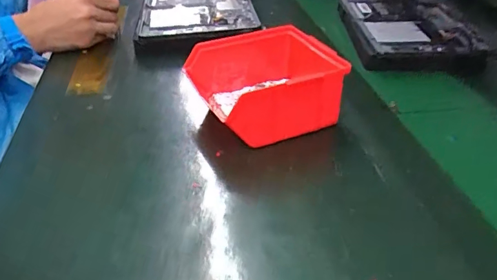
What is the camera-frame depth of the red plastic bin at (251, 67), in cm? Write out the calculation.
Edges: (182, 69), (351, 69)
Physical size across the view ≈ 17.3 cm
Apparent size = 351 − 182 = 169 px
Focal length ≈ 440 px
Distance = focal length × physical size / apparent size = 440 × 17.3 / 169 = 45.0 cm
